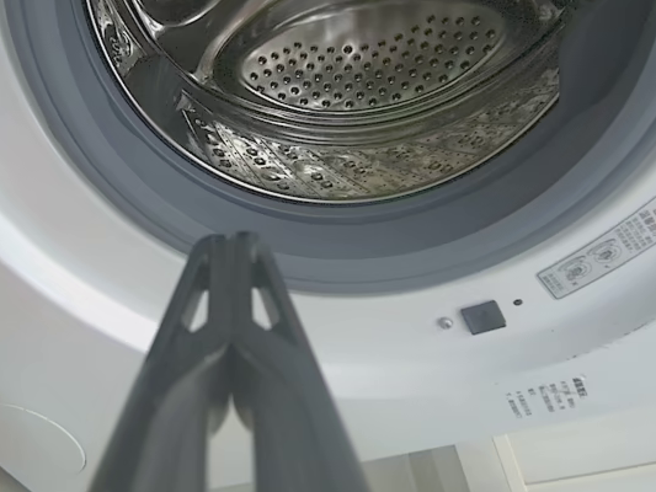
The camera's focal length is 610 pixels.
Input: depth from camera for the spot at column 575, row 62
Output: I'd estimate 35.7 cm.
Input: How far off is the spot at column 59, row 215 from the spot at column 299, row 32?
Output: About 41.6 cm.
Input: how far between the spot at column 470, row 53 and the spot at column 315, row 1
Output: It comes to 19.0 cm.
